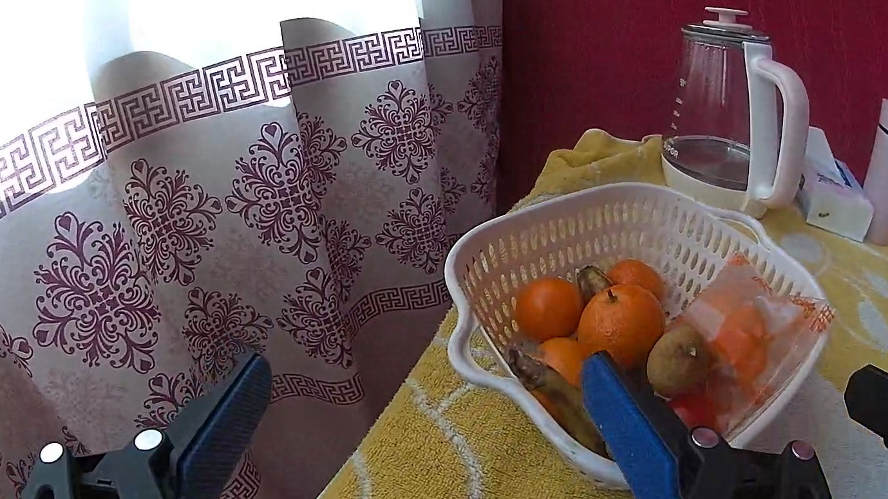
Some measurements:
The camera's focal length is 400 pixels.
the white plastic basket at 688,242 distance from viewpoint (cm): 20.4
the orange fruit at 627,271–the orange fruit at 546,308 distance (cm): 6.1
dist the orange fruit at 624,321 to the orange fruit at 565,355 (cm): 3.5
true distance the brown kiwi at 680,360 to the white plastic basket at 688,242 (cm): 11.4
